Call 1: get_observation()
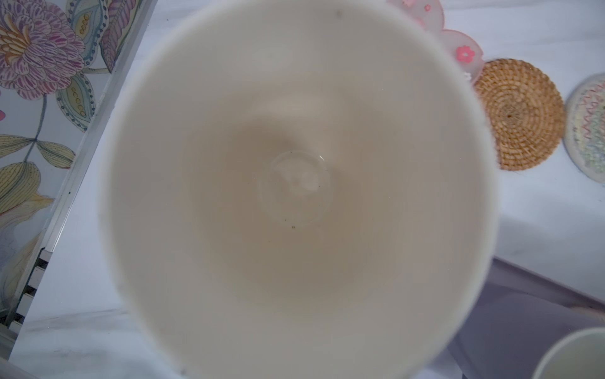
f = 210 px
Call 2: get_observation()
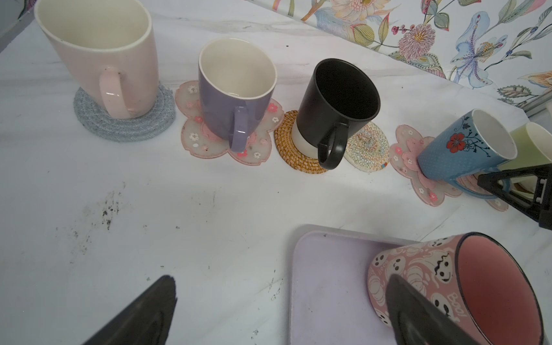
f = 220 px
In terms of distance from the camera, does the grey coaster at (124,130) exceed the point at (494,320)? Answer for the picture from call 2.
Yes.
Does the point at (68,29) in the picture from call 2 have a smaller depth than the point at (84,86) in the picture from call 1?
Yes.
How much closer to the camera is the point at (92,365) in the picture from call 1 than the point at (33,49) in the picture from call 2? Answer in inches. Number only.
2.4
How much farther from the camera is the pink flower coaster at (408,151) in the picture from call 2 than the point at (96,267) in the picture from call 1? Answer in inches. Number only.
7.1
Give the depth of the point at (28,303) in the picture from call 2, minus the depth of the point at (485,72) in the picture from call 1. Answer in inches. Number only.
-1.3
